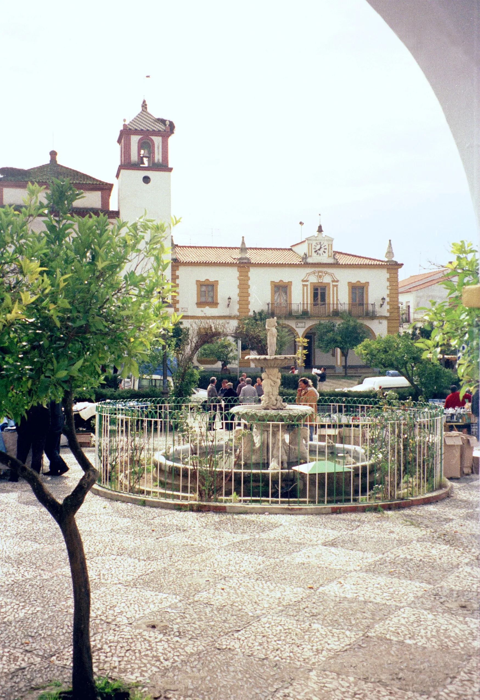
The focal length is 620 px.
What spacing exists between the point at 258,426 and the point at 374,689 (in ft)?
19.9

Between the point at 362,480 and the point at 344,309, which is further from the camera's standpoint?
the point at 344,309

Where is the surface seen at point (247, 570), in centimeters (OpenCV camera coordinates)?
(6, 180, 504)

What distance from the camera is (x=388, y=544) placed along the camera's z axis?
19.0 ft

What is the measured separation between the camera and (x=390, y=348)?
18.8 meters

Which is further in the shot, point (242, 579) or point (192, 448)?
point (192, 448)

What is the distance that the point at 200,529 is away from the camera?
20.8ft

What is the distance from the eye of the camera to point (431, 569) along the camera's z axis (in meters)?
5.09

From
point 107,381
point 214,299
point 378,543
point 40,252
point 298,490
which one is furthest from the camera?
point 214,299

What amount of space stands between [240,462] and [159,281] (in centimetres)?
571

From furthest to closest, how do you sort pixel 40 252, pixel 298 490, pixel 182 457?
pixel 182 457 → pixel 298 490 → pixel 40 252

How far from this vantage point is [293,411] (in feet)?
30.5

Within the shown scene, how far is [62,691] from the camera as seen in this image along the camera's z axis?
3174 millimetres

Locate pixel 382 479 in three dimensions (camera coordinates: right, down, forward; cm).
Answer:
(175, 159, 758)

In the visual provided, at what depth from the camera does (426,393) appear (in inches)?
714

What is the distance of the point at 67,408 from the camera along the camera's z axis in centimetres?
342

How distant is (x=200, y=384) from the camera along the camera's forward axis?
26031 mm

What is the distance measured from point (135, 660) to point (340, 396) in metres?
16.8

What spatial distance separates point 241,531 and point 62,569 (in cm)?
189

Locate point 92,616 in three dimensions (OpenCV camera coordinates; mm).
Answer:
(-1003, 1811, 4191)

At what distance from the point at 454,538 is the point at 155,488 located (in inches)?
153

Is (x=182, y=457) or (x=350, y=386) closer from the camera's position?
(x=182, y=457)

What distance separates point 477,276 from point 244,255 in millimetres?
38258
